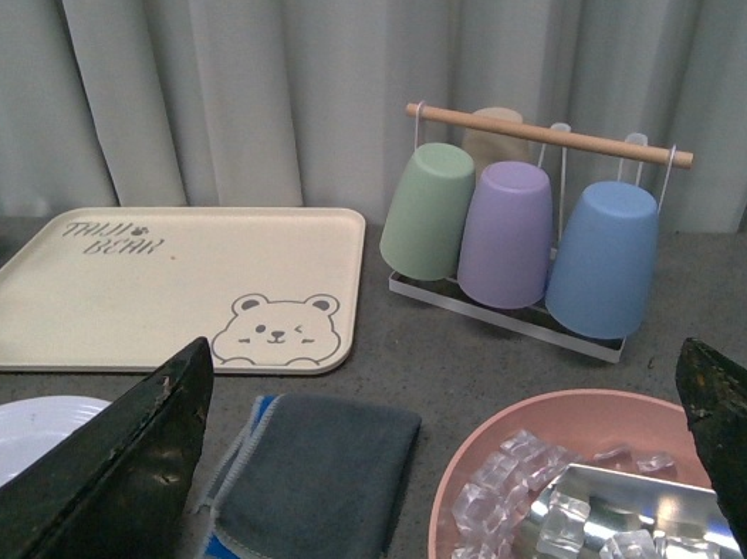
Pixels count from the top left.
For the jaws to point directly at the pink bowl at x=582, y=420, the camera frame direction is down.
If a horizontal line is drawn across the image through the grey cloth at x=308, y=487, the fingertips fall above it.
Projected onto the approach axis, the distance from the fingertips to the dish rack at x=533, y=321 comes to 0.32m.
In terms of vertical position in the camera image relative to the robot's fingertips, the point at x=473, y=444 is further down.
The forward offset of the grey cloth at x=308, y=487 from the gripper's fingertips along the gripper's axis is 0.16m.
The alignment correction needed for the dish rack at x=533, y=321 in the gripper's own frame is 0.12m right and 0.26m down.
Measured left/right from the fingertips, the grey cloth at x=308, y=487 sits 0.06m left.
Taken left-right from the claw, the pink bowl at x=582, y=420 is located 0.11m right.
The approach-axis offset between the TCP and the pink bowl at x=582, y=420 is 0.16m.
